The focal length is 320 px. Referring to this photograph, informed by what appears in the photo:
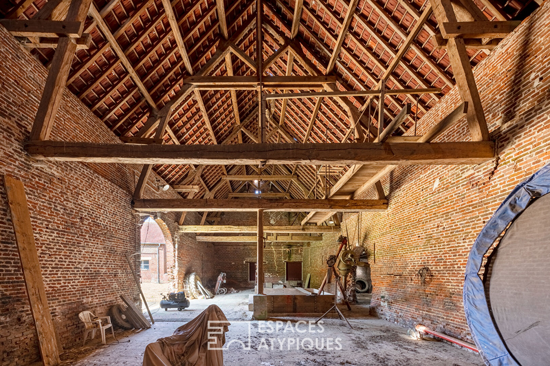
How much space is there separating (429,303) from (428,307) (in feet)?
0.36

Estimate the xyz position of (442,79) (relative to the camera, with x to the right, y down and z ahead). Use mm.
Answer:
(3257, -2021, 6219)

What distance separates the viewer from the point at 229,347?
5.77 meters

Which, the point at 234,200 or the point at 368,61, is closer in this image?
the point at 368,61

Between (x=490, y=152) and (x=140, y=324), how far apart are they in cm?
814

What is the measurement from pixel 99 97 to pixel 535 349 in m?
8.22

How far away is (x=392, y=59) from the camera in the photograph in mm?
6688

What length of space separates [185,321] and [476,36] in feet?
29.6

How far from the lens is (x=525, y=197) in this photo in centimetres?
331

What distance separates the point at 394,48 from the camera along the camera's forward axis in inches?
261

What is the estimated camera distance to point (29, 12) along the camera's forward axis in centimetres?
490

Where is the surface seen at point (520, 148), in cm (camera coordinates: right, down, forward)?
(338, -48, 439)

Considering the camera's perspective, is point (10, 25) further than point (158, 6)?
No

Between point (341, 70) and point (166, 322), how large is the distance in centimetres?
817

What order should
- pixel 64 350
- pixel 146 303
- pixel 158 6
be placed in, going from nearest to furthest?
pixel 64 350 < pixel 158 6 < pixel 146 303

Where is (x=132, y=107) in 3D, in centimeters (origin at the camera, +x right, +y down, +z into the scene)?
(-363, -193, 811)

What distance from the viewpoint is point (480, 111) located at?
15.6 ft

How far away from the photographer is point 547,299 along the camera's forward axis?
2.86 m

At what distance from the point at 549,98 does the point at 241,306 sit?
34.8 feet

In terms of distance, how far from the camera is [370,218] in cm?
1066

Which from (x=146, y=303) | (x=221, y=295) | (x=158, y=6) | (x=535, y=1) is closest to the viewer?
(x=535, y=1)

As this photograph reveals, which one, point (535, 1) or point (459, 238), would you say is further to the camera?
point (459, 238)

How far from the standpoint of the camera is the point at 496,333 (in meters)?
3.39
